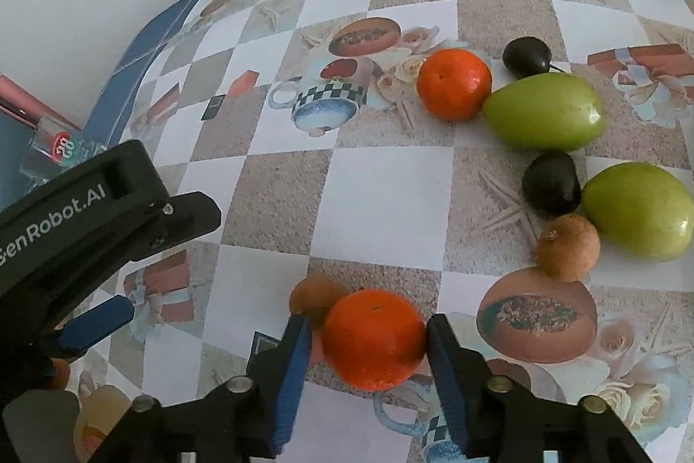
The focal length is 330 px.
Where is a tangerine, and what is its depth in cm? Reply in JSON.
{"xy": [374, 333], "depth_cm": 10.7}
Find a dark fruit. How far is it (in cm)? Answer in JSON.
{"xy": [549, 181], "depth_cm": 11.5}
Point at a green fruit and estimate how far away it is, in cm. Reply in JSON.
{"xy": [547, 110], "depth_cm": 11.1}
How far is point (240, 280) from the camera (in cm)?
17.8
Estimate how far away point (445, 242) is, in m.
0.142
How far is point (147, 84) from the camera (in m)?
0.311
